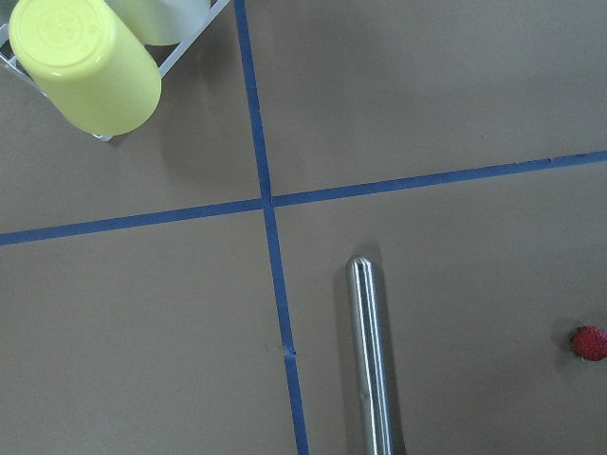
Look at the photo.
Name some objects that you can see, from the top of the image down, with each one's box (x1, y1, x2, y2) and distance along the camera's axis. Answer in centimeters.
- yellow cup: [9, 0, 161, 136]; 23.9 cm
- white dish rack: [0, 0, 230, 141]; 38.1 cm
- silver metal rod: [347, 257, 393, 455]; 38.4 cm
- red strawberry: [570, 326, 607, 361]; 38.2 cm

